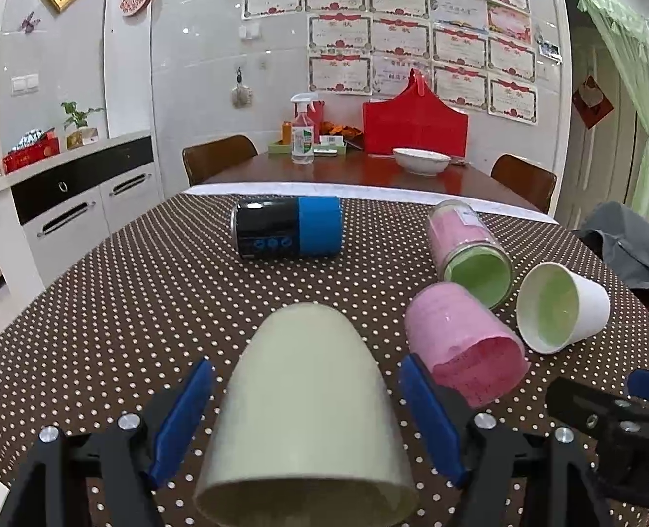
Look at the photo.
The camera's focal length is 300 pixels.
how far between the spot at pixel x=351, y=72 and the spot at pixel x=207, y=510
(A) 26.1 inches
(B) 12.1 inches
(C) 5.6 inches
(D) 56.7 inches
(D)
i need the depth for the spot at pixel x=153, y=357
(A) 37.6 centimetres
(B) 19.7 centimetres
(B)
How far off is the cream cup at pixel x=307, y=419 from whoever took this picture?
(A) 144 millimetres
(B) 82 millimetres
(B)
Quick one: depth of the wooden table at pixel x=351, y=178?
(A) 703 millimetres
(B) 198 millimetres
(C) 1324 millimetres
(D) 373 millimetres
(A)
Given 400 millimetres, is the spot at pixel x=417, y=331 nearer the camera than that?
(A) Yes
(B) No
(A)
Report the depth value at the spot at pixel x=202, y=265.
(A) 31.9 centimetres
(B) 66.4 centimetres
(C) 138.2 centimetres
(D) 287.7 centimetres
(A)
